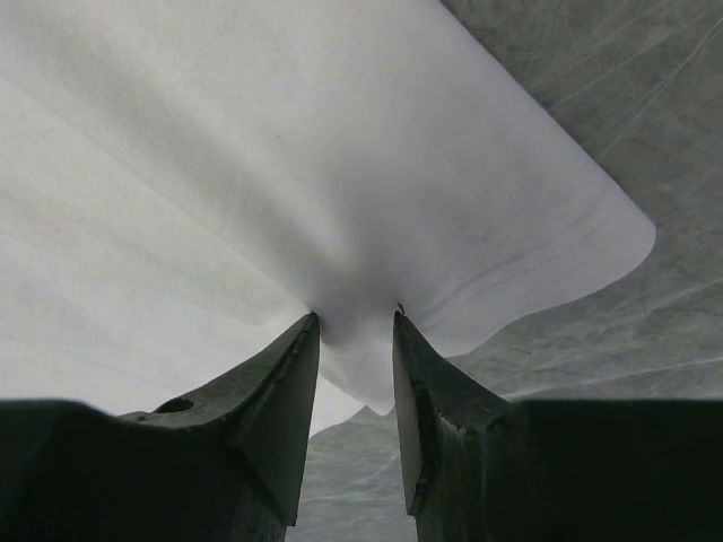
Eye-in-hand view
* **sensor-to-point at (637, 353) distance:** 19 centimetres
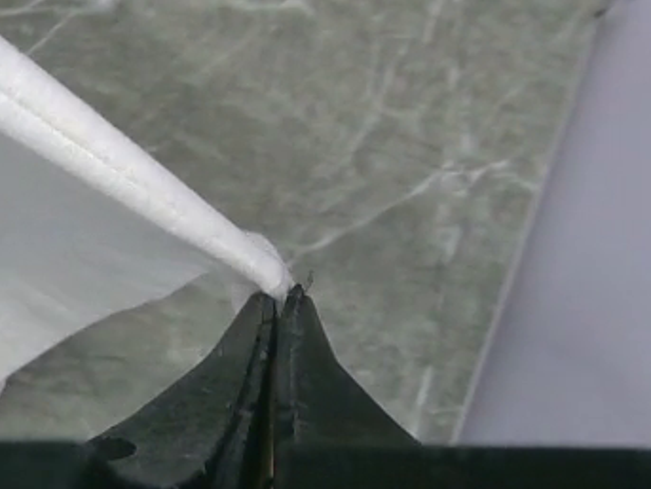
* **sensor-to-point at (302, 103) distance:** 54 centimetres
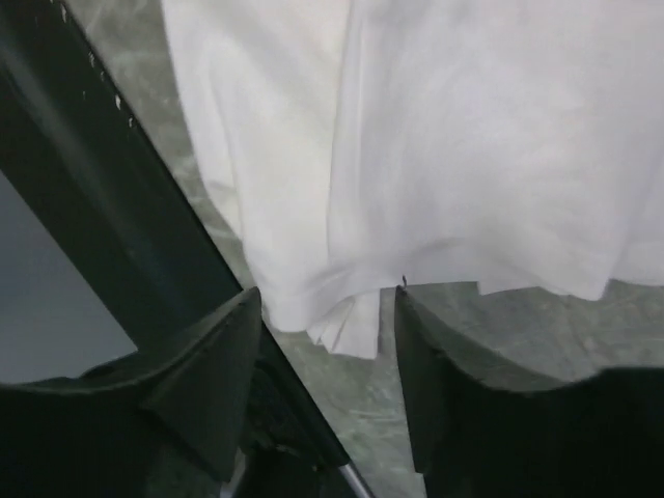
* **sensor-to-point at (571, 332) distance:** 24 centimetres
